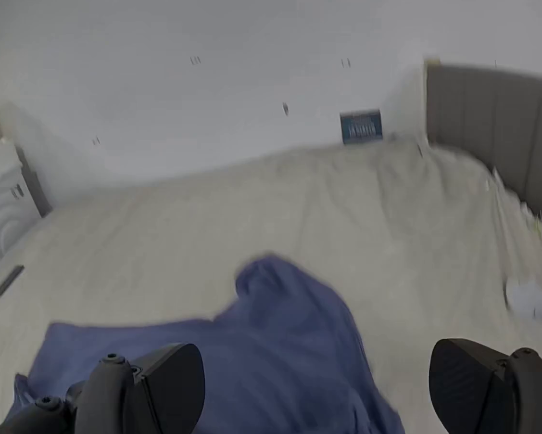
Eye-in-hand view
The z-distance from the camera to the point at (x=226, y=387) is 33cm.
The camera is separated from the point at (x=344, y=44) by 94cm.
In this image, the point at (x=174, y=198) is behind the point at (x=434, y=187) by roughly 36cm.
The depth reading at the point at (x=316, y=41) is 94cm.
